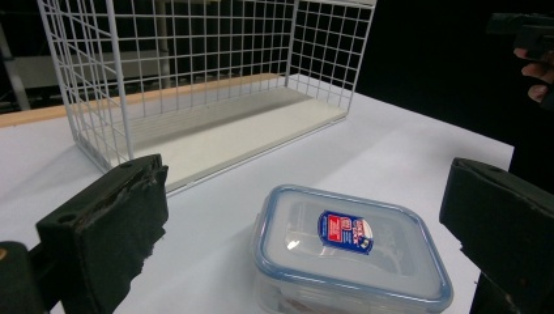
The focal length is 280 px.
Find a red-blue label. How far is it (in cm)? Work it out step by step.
Pixel: (349, 244)
Opposite edges: (319, 226), (371, 237)
Size in pixels = √((371 − 319)² + (237 − 226)²) = 53 px
True size ≈ 3.7 cm
Distance from the camera = focal length × true size / size in pixels = 280 × 3.7 / 53 = 19.5 cm
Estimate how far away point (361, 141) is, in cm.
45.1
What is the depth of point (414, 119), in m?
0.57
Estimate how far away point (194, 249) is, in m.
0.23
